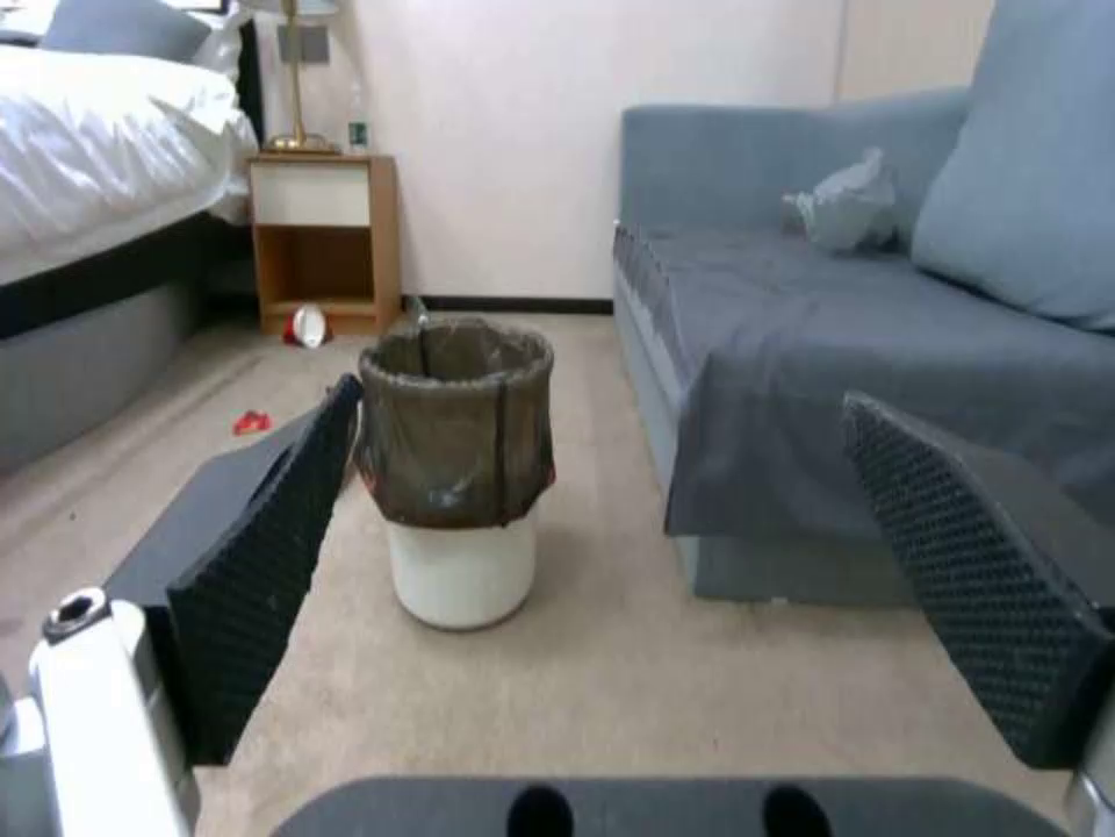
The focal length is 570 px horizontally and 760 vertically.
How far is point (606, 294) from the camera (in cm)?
208.5
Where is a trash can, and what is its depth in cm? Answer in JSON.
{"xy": [454, 460], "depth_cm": 63.8}
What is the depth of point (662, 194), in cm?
183.5
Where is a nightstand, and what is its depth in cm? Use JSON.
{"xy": [323, 210], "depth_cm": 167.3}
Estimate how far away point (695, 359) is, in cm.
68.0
